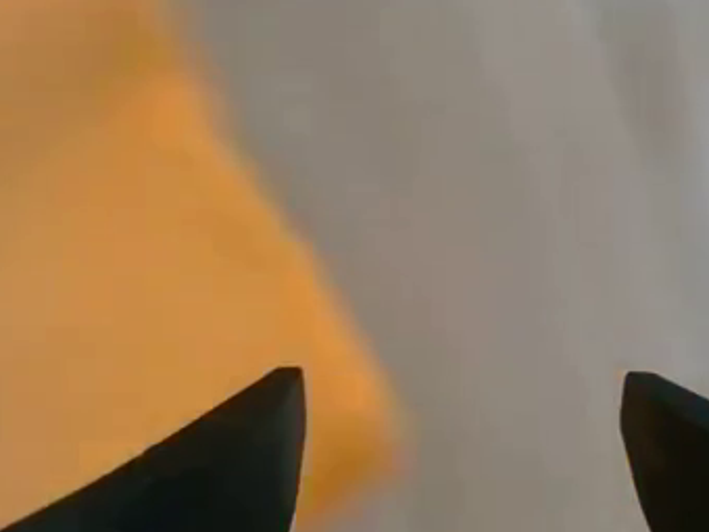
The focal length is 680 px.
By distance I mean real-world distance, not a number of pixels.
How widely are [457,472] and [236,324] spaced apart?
8.2 cm

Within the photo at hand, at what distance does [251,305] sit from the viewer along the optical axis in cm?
20.1

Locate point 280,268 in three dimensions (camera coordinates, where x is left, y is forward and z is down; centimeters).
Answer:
(2.2, 20.8, 0.1)

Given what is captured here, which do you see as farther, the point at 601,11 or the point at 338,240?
the point at 601,11

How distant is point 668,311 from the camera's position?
0.864 ft

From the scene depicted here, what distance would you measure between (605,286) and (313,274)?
118 mm

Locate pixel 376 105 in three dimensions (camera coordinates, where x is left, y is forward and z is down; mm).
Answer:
(-8, 241, -56)

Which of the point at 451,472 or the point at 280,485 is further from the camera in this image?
the point at 451,472

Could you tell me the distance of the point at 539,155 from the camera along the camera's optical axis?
0.861 ft

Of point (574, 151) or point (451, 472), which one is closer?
point (451, 472)

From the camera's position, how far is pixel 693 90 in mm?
314

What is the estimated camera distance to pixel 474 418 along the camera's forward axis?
21.6 cm

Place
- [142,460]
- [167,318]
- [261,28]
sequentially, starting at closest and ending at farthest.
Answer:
1. [142,460]
2. [167,318]
3. [261,28]

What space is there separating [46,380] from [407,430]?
0.10 meters

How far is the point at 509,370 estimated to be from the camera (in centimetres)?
22.7

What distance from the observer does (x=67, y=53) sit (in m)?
0.20

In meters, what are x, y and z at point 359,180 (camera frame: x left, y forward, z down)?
(-0.002, 0.228, -0.028)

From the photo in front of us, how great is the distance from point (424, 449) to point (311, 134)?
0.352 feet

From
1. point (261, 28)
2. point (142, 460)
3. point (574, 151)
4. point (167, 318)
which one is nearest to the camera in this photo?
point (142, 460)

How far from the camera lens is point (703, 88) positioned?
318mm

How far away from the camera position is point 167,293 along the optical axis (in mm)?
193

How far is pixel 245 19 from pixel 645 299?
0.18 meters

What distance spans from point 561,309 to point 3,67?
0.19 metres
